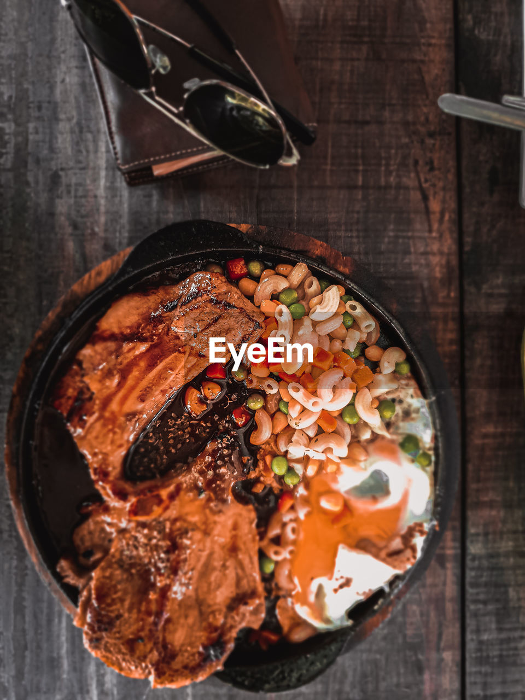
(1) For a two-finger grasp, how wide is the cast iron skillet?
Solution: approx. 238 millimetres
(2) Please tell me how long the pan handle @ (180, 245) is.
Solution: approx. 66 millimetres
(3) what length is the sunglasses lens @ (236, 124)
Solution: approx. 58 millimetres
